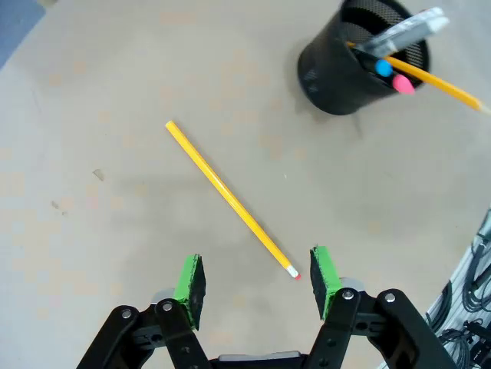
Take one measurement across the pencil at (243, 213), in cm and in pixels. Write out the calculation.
Real size ≈ 18.9 cm
Endpoints: (167, 122), (298, 279)
Size in pixels = √((298 − 167)² + (279 − 122)²) = 204 px
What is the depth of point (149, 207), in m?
0.239
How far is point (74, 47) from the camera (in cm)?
21.7
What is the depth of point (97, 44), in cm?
22.1
